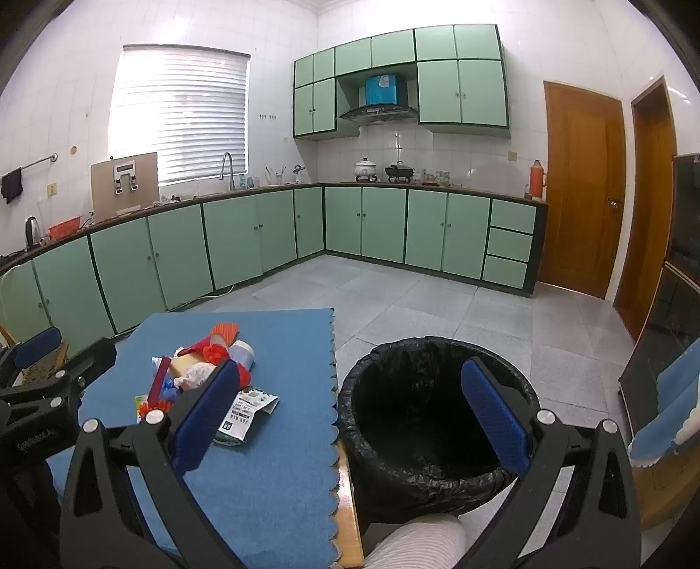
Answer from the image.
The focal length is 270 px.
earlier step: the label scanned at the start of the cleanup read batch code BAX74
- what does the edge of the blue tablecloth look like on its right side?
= scalloped, with little wavy curves
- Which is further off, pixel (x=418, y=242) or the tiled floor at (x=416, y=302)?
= pixel (x=418, y=242)
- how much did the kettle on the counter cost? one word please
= unknown
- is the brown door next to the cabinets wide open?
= no, it's shut.
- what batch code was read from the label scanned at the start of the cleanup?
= the batch code was BAX74.
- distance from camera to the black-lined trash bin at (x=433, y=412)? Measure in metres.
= 0.52
